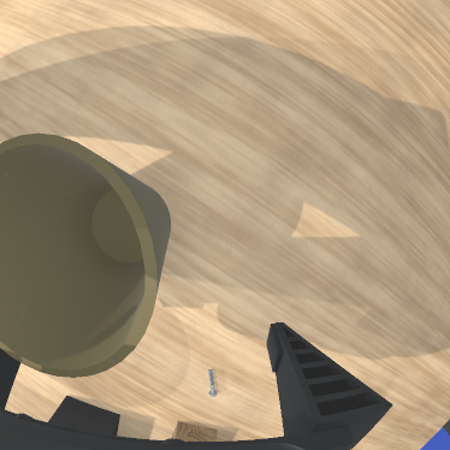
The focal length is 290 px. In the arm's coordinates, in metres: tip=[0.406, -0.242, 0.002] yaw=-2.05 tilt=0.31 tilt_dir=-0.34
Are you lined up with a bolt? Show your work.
Bolt: at (212, 384)
Where the gripper would land: (168, 279)
Error right in the picture ≈ 0.028 m
Error up in the picture ≈ -0.075 m
Picture right, in the arm's axes = (cos(yaw), sin(yaw)) = (cos(-2.05), sin(-2.05)) = (-0.461, -0.887)
Picture up, in the arm's axes = (-sin(yaw), cos(yaw)) = (0.887, -0.461)
Move = error right × picture right + error up × picture up = 0.028 × (-0.461, -0.887) + (-0.075) × (0.887, -0.461) = (-0.079, 0.010) m
New position = tip + move = (0.406, -0.242) + (-0.079, 0.010) = (0.327, -0.232) m
Length of the move = √((-0.079)² + 0.010²) = 0.080 m
Lined up (within 0.02 m)? 0.080 ≥ 0.02, so no
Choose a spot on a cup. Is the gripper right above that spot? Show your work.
Cup: at (59, 254)
Where the gripper would land: (168, 279)
Error right in the picture ≈ -0.047 m
Error up in the picture ≈ 0.024 m
Picture right, in the arm's axes = (cos(yaw), sin(yaw)) = (cos(-2.05), sin(-2.05)) = (-0.461, -0.887)
Picture up, in the arm's axes = (-sin(yaw), cos(yaw)) = (0.887, -0.461)
Move = error right × picture right + error up × picture up = -0.047 × (-0.461, -0.887) + 0.024 × (0.887, -0.461) = (0.043, 0.031) m
New position = tip + move = (0.406, -0.242) + (0.043, 0.031) = (0.449, -0.211) m
Length of the move = √(0.043² + 0.031²) = 0.053 m
Lined up (within 0.02 m)? 0.053 ≥ 0.02, so no
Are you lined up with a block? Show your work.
Block: at (86, 416)
Where the gripper would land: (168, 279)
Error right in the picture ≈ -0.065 m
Error up in the picture ≈ -0.111 m
Picture right, in the arm's axes = (cos(yaw), sin(yaw)) = (cos(-2.05), sin(-2.05)) = (-0.461, -0.887)
Picture up, in the arm's axes = (-sin(yaw), cos(yaw)) = (0.887, -0.461)
Move = error right × picture right + error up × picture up = -0.065 × (-0.461, -0.887) + (-0.111) × (0.887, -0.461) = (-0.068, 0.109) m
New position = tip + move = (0.406, -0.242) + (-0.068, 0.109) = (0.338, -0.133) m
Length of the move = √((-0.068)² + 0.109²) = 0.128 m
Lined up (within 0.02 m)? 0.128 ≥ 0.02, so no
